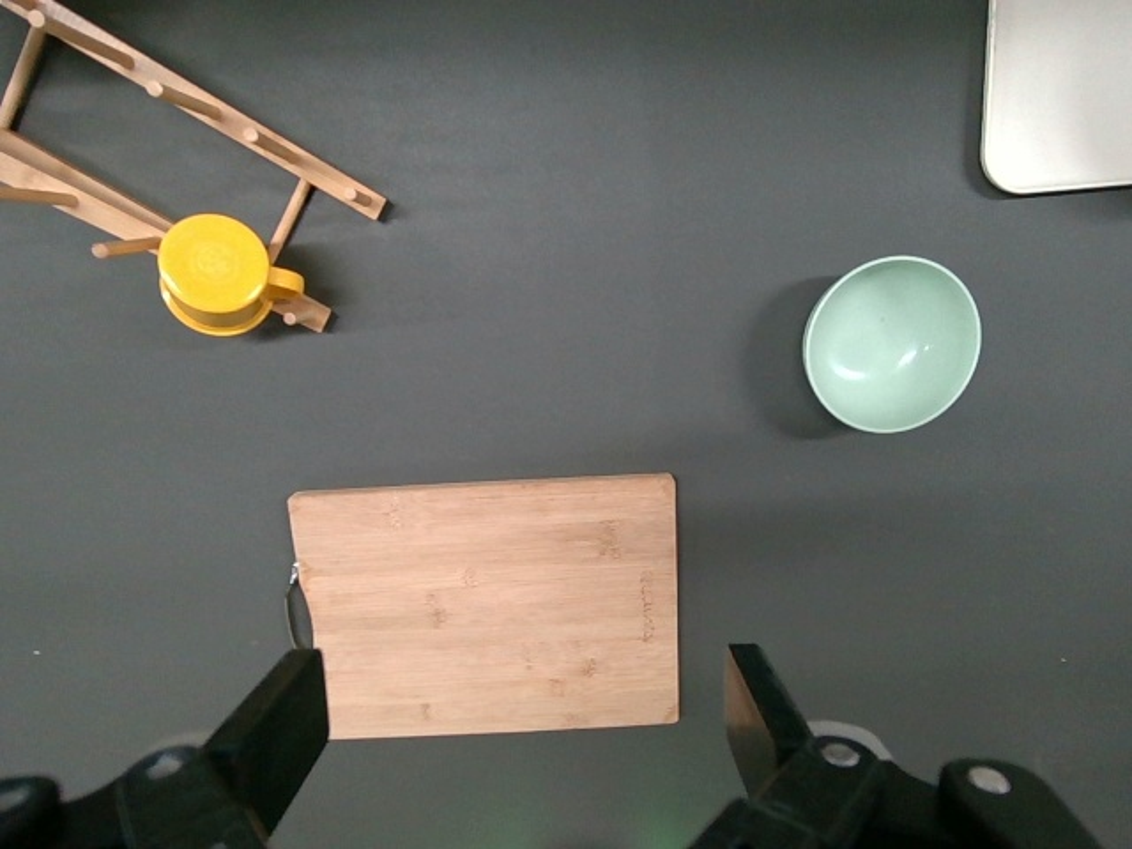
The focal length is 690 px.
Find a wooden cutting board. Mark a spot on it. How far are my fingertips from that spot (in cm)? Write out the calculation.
Where the fingertips would meet: at (528, 691), depth ≈ 16.4 cm
Wooden cutting board: at (508, 605), depth ≈ 60.6 cm
Ahead = object depth - fingertip depth = 60.6 - 16.4 = 44.2 cm
Right of the fingertips ≈ -4.5 cm
Down from the fingertips ≈ 9.1 cm
Total distance = sqrt(ahead^2 + right^2 + down^2) = sqrt(44.2^2 + (-4.5)^2 + 9.1^2) = 45.4 cm
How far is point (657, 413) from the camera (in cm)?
58.3
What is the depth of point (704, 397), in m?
0.580
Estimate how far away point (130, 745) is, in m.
0.648
